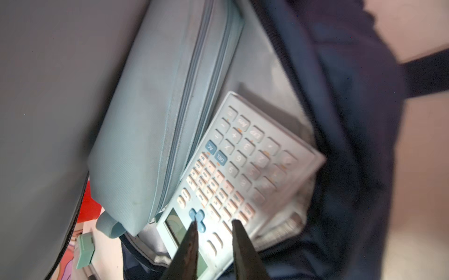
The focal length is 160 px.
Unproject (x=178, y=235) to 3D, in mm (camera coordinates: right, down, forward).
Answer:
(-42, 93, 165)

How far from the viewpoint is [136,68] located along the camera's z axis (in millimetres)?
121

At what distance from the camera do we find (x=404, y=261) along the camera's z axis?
104 mm

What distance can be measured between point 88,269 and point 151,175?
21.25 inches

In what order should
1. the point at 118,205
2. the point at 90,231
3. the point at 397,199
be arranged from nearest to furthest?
the point at 397,199
the point at 118,205
the point at 90,231

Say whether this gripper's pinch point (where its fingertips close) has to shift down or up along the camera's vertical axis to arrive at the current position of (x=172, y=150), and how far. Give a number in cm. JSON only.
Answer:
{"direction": "up", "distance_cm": 4.2}

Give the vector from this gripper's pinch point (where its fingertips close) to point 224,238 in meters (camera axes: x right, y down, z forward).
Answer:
(0.004, 0.025, 0.033)

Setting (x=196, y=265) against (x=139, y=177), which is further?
(x=139, y=177)

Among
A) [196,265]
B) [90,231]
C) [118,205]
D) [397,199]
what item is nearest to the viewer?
[196,265]

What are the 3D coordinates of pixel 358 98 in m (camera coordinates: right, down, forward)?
(0.081, -0.023, 0.091)

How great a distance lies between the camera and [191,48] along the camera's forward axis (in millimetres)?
116

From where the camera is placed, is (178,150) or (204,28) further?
(178,150)

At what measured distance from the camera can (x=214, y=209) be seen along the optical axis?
0.137 meters

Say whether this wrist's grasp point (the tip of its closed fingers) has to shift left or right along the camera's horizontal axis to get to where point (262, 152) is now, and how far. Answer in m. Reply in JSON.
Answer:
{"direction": "right", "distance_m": 0.032}

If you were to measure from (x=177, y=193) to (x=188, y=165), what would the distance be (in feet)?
0.110

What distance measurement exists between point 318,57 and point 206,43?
77mm

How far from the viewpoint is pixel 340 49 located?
91mm

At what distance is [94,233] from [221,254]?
1.654 ft

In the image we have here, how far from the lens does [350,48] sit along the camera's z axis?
3.55 inches

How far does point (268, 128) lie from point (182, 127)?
7.2 centimetres

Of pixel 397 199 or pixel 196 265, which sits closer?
pixel 196 265

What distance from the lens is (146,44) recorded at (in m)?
0.117

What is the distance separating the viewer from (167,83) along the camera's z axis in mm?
122

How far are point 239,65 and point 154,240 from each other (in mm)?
223

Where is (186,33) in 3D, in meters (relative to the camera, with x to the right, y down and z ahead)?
(-0.023, -0.072, 0.113)

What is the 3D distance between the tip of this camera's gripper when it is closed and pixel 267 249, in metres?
0.060

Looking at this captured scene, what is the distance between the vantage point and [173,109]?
0.128 metres
